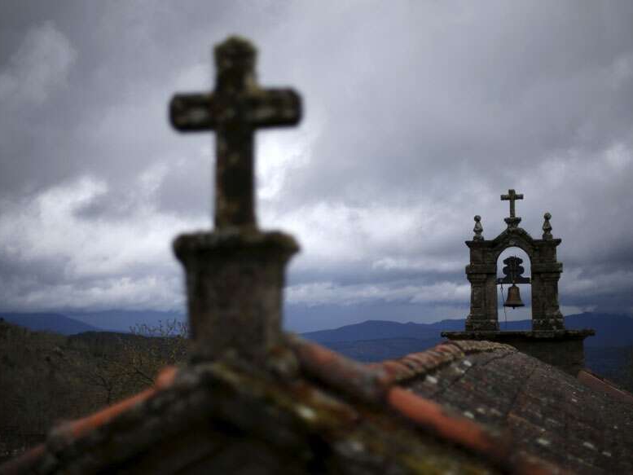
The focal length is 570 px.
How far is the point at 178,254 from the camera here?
294 cm

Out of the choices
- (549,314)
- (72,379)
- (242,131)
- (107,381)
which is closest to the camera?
(242,131)

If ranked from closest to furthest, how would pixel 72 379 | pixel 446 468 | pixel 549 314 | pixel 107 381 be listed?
1. pixel 446 468
2. pixel 549 314
3. pixel 107 381
4. pixel 72 379

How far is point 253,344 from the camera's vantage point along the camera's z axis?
277cm

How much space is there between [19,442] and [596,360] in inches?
2613

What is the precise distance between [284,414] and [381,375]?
1.93ft

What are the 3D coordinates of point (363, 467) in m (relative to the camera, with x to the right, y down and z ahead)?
(0.21, 1.01, 2.48)

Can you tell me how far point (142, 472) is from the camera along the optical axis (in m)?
3.00

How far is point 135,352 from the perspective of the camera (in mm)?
30834

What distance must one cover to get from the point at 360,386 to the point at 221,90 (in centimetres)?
176

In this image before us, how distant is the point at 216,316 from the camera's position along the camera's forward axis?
282 centimetres

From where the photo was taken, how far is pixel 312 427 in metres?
2.55

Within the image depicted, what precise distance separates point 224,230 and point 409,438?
53.7 inches

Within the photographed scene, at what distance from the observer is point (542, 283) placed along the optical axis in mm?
15416

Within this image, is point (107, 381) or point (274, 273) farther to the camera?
point (107, 381)

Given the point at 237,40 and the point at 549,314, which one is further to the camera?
the point at 549,314

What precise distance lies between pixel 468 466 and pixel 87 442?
1976 millimetres

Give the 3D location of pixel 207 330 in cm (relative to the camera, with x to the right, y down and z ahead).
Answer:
(-54, 46, 283)

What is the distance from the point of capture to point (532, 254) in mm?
15597

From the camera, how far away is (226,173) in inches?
118

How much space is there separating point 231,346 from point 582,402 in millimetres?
7078

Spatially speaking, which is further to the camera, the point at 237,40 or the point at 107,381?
the point at 107,381

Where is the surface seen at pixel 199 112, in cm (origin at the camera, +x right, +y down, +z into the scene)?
(-65, -69, 315)
